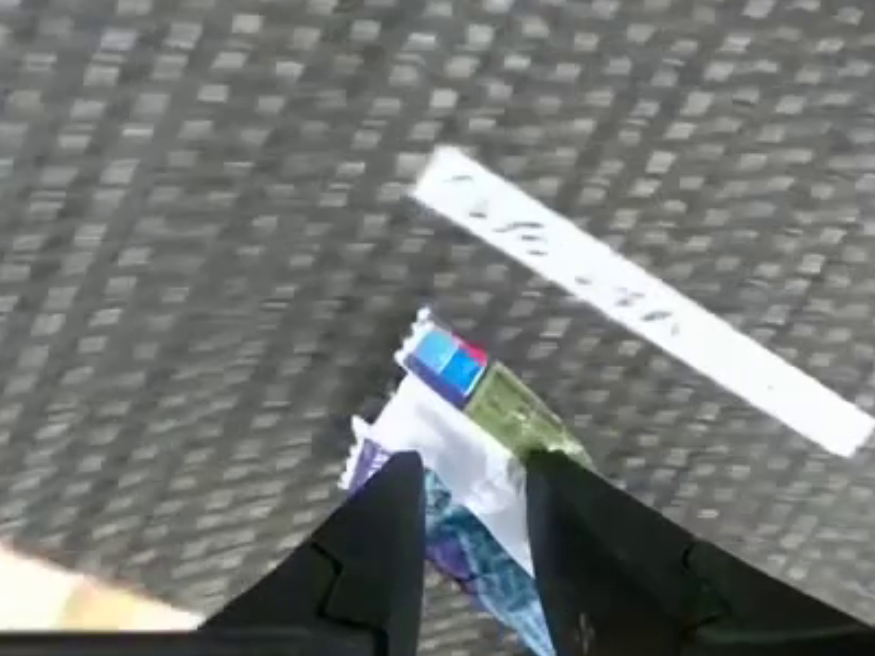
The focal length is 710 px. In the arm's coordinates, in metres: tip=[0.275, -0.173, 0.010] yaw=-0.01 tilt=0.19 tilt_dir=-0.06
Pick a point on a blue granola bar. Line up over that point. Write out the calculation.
Blue granola bar: pixel (452, 521)
Where the gripper would land: (465, 462)
Gap right in the image ≈ -0.002 m
Gap up in the image ≈ -0.011 m
Image right, in the arm's axes = (cos(yaw), sin(yaw)) = (cos(-0.01), sin(-0.01)) = (1.000, -0.010)
Image up, in the arm's axes = (-sin(yaw), cos(yaw)) = (0.010, 1.000)
Move = gap right * image right + gap up * image up = -0.002 * (1.000, -0.010) + (-0.011) * (0.010, 1.000) = (-0.002, -0.011) m
New position = tip + move = (0.275, -0.173) + (-0.002, -0.011) = (0.273, -0.184) m
Length of the move = sqrt((-0.002)^2 + (-0.011)^2) = 0.011 m
Already lined up (within 0.02 m)? 0.011 < 0.02, so yes
